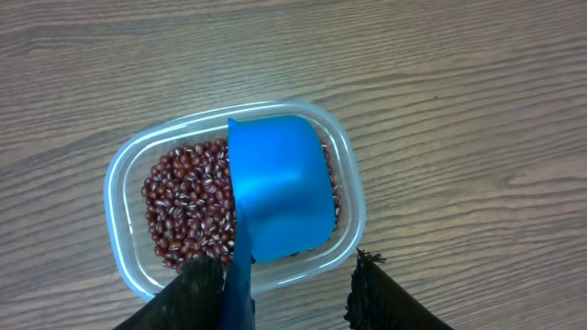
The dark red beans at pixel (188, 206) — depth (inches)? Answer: 8.1 in
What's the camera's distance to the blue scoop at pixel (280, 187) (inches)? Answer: 5.7 in
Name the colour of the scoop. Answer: Bright blue.
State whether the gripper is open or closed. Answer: The gripper is open.
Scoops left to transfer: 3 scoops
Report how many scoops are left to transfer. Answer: 3 scoops
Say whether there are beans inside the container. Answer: Yes, there are beans inside the container.
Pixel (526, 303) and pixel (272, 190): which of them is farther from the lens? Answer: pixel (526, 303)
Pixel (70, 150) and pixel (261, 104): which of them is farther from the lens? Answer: pixel (70, 150)
